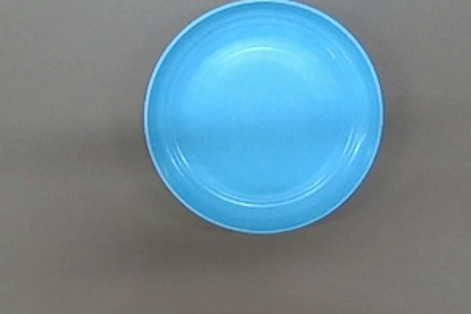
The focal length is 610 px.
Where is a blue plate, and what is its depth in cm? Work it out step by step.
Position in the image: (264, 110)
Opposite edges: (179, 199), (347, 32)
Size in the image = √((347 − 179)² + (199 − 32)²) = 237 px
True size ≈ 19.5 cm
Distance = focal length × true size / size in the image = 610 × 19.5 / 237 = 50.2 cm
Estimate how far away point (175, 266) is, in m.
0.564
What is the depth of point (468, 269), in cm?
56.5
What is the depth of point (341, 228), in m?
0.554
